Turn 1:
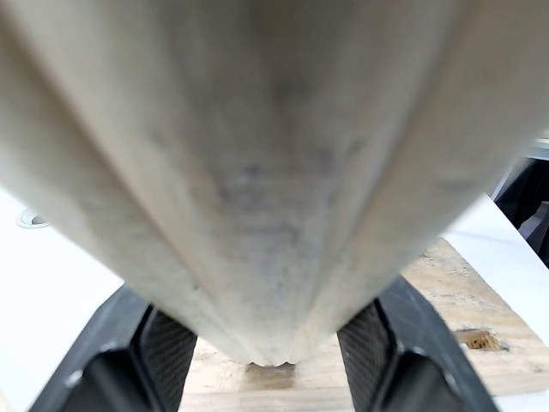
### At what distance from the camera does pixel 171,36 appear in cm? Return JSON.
{"result_cm": 2.6}

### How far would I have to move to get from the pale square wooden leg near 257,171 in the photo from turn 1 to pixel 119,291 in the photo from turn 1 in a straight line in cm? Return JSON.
{"result_cm": 5.3}

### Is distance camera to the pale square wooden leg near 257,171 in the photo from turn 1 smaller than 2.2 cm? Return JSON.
{"result": false}

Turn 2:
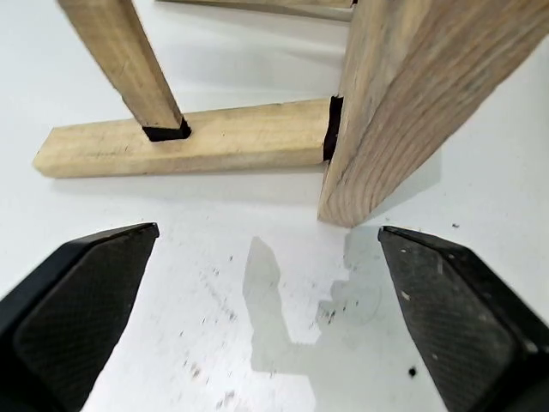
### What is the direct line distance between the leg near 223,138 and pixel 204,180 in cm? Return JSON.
{"result_cm": 3.2}

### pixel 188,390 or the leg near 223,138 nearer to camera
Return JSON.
{"result": "pixel 188,390"}

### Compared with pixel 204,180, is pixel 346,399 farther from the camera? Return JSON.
{"result": false}

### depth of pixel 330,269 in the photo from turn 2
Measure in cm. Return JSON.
{"result_cm": 14.8}

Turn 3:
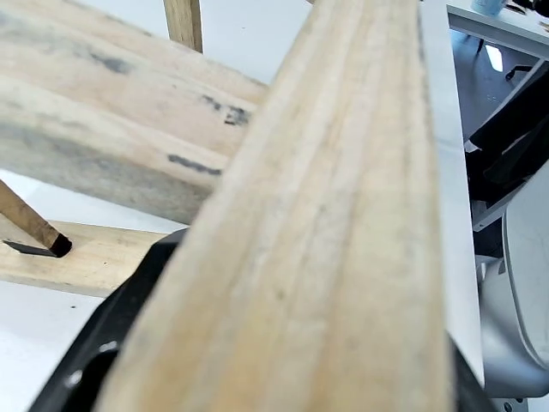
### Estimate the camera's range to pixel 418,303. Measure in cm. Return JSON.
{"result_cm": 5.8}

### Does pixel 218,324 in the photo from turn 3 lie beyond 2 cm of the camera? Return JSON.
{"result": true}

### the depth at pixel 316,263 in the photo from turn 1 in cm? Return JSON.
{"result_cm": 5.0}

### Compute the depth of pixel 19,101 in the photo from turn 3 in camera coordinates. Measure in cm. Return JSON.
{"result_cm": 6.3}

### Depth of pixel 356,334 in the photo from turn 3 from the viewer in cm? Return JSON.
{"result_cm": 5.3}

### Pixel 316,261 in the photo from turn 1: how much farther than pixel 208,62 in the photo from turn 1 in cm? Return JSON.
{"result_cm": 2.2}

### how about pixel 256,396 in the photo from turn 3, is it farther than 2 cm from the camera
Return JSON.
{"result": true}

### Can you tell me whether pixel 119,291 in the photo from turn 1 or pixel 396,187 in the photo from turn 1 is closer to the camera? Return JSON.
{"result": "pixel 396,187 in the photo from turn 1"}

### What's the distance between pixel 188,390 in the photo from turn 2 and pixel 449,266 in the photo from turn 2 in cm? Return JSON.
{"result_cm": 13.4}

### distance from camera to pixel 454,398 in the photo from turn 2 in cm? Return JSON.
{"result_cm": 6.2}

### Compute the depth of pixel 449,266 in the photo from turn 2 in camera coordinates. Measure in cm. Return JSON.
{"result_cm": 6.3}

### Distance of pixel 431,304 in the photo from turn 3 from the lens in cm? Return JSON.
{"result_cm": 5.9}

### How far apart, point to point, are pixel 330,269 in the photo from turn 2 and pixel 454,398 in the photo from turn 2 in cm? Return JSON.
{"result_cm": 8.8}

